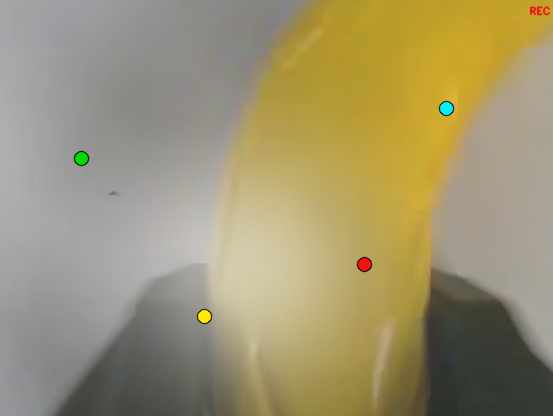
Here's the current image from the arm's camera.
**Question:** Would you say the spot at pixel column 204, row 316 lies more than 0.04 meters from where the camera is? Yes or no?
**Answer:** yes

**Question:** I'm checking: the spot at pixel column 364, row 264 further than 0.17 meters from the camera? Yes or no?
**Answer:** no

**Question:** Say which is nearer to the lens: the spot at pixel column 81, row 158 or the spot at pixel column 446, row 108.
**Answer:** spot at pixel column 446, row 108

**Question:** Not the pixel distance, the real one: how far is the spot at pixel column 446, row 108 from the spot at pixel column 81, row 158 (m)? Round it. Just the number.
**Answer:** 0.06

